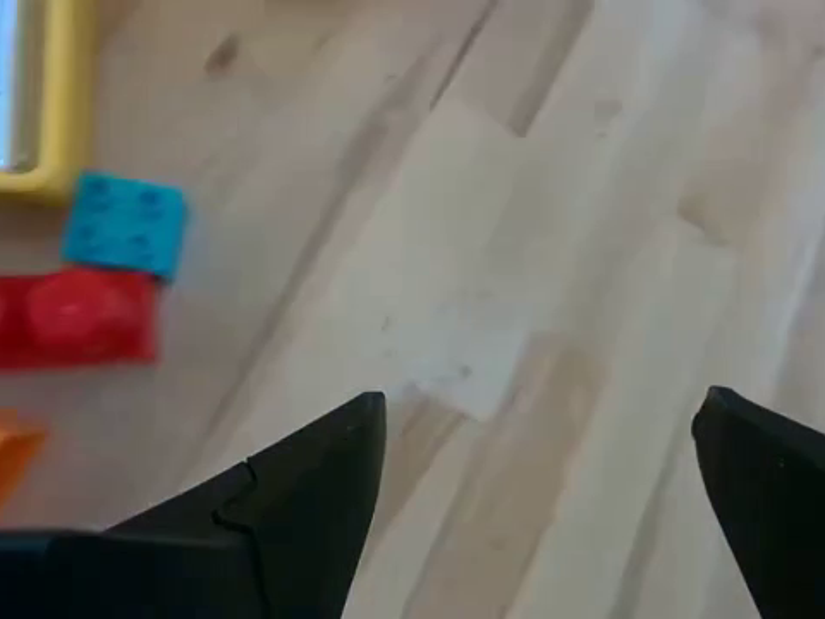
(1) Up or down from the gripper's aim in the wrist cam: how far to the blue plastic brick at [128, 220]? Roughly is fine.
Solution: Up 2 cm.
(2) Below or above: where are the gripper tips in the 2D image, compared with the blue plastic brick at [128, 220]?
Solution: Below.
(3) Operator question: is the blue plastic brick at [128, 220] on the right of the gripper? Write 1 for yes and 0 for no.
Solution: 0
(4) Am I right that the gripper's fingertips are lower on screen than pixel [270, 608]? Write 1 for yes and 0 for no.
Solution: 0.
